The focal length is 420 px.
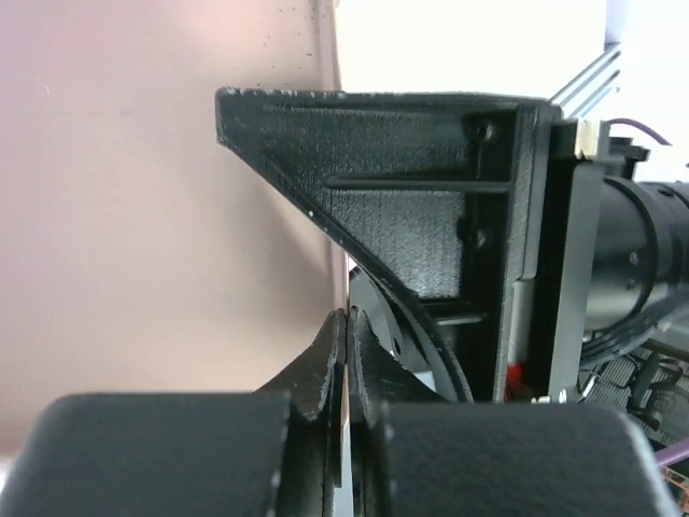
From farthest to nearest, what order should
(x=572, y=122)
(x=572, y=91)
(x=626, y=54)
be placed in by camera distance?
(x=626, y=54)
(x=572, y=91)
(x=572, y=122)

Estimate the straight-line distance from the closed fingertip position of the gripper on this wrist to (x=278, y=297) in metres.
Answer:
0.029

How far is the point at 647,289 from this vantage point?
0.459ft

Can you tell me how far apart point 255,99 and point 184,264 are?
75 millimetres

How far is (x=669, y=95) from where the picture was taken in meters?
0.667

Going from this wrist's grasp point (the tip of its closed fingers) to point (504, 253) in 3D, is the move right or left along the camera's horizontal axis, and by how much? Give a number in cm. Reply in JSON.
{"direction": "right", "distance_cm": 4.4}

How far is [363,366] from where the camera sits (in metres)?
0.088

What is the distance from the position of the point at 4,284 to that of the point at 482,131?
170 millimetres

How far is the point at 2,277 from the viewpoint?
14.9 centimetres

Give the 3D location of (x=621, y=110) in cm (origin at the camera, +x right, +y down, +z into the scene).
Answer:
(47.4, -26.2, 72.9)

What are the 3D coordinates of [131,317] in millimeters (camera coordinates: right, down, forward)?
(-84, 22, 161)

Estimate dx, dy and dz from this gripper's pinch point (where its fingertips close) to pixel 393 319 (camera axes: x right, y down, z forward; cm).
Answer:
(1.8, 0.4, 0.9)

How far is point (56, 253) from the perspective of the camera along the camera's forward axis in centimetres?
14.7

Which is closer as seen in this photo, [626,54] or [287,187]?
[287,187]

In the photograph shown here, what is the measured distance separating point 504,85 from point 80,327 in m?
0.491

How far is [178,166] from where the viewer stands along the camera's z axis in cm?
13.9

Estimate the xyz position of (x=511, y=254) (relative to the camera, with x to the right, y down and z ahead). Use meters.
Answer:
(0.044, -0.001, 0.115)

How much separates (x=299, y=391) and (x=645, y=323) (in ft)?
0.444

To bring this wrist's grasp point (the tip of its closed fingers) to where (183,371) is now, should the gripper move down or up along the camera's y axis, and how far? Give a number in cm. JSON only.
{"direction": "down", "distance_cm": 2.7}

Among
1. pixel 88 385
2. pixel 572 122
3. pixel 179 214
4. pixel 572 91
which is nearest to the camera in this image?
pixel 572 122

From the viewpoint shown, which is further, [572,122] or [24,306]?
[24,306]

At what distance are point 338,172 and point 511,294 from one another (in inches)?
2.34

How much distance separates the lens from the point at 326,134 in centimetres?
10.7

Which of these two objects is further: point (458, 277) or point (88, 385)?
point (88, 385)

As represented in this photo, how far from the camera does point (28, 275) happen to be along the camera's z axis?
0.150 m

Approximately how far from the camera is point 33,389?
0.171 meters

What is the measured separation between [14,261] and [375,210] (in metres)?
0.130
